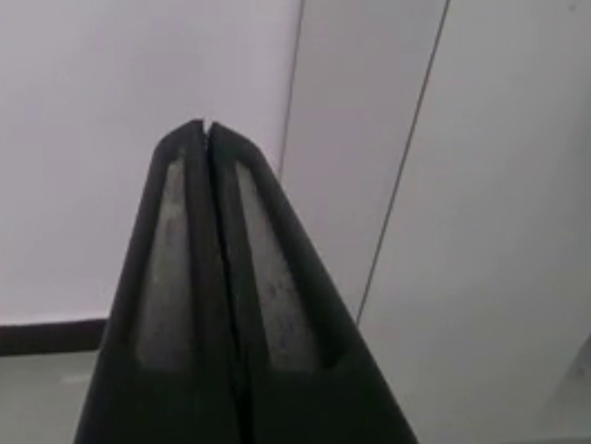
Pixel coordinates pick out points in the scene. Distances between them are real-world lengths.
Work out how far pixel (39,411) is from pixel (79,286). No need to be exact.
6in
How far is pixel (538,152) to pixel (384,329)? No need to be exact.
7in
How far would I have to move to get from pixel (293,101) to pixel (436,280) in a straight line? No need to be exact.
9in
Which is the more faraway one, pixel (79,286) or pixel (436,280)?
Pixel (79,286)
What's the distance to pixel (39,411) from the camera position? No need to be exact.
33in
